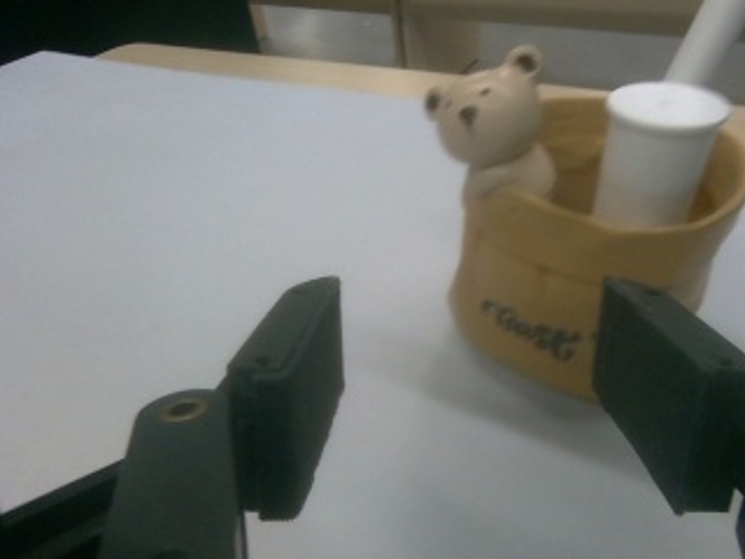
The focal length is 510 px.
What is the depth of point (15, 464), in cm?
17.5
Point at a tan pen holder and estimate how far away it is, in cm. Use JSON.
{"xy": [541, 255], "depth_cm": 13.7}
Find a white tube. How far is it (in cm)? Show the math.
Location: (699, 64)
Opposite edges: (690, 28), (726, 50)
Size in the image = sqrt((726 - 690)^2 + (50 - 28)^2) = 42 px
Physical size ≈ 1.2 cm
Distance from the camera = focal length * physical size / size in the image = 510 * 1.2 / 42 = 14.6 cm
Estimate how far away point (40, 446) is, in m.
0.180
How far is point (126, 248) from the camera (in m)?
0.263
